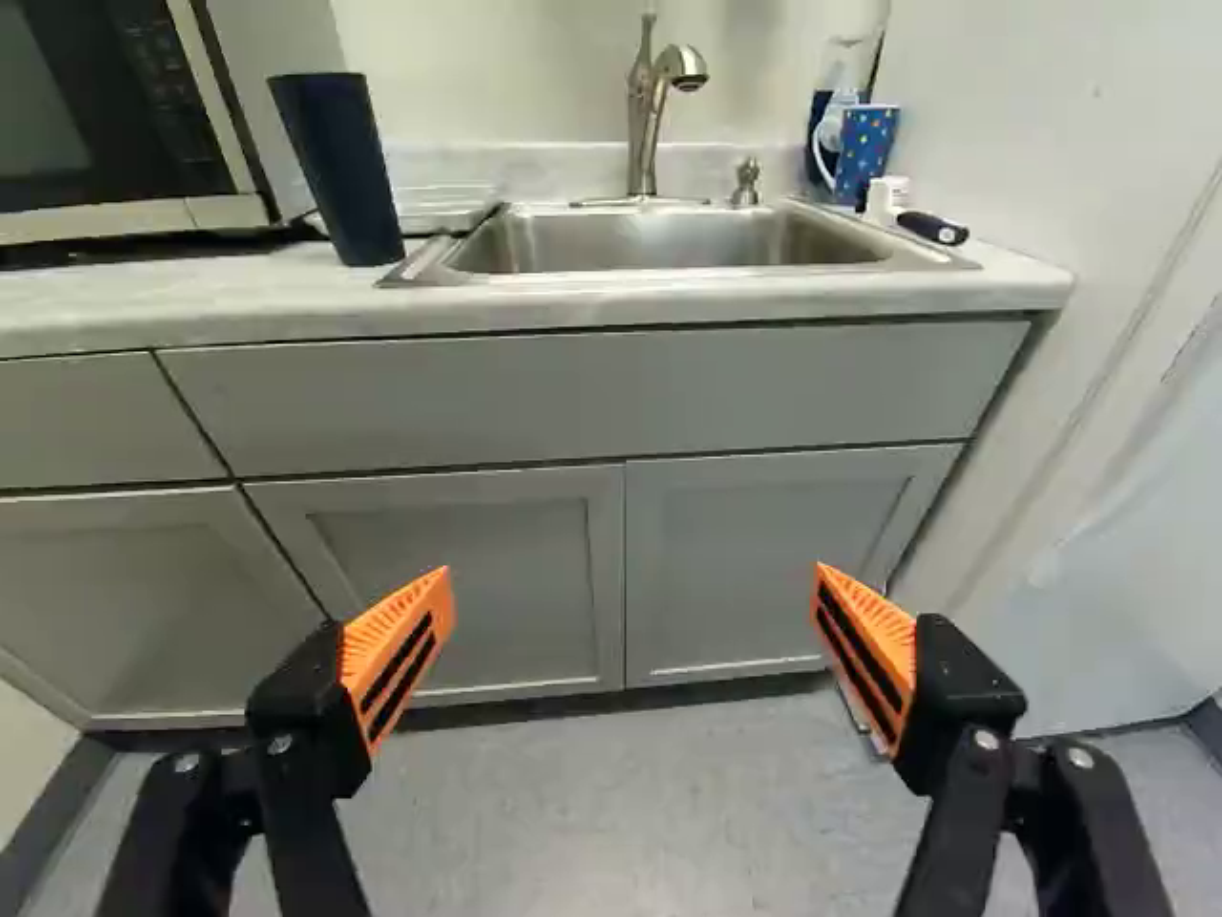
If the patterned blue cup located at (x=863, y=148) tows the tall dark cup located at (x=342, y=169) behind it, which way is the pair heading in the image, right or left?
right
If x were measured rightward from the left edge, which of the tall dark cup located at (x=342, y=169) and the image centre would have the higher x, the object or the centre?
the centre
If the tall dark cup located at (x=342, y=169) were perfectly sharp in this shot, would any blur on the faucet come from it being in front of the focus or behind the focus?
behind the focus
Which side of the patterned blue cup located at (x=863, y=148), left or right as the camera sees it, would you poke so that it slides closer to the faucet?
right
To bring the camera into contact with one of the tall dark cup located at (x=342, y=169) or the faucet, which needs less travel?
the tall dark cup
